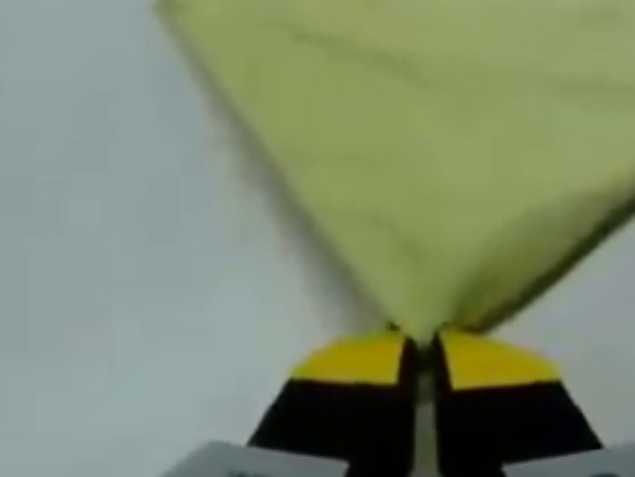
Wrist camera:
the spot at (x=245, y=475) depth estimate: 67 millimetres
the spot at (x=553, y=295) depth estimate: 138 millimetres
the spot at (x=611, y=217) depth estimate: 153 millimetres
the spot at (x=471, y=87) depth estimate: 179 millimetres
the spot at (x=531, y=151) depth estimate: 161 millimetres
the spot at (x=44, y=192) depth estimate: 154 millimetres
